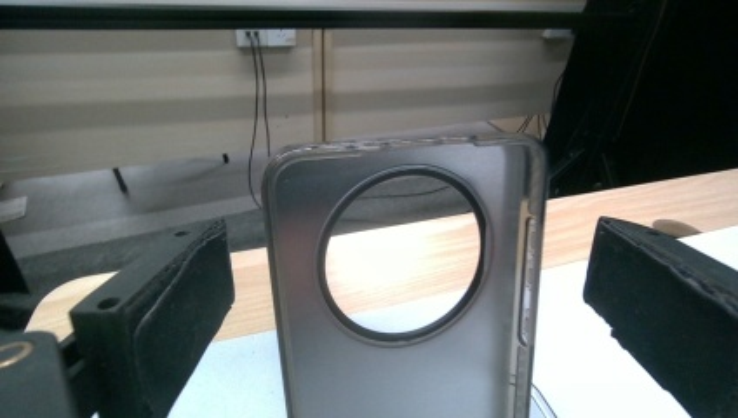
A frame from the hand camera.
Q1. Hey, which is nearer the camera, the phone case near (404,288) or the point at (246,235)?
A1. The phone case near (404,288)

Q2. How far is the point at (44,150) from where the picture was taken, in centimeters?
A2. 106.1 centimeters

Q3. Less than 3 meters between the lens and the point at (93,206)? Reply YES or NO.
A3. YES

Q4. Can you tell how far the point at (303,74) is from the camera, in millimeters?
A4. 1247 millimeters

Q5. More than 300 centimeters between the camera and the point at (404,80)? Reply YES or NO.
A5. NO

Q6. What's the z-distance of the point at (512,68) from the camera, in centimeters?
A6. 158.6 centimeters

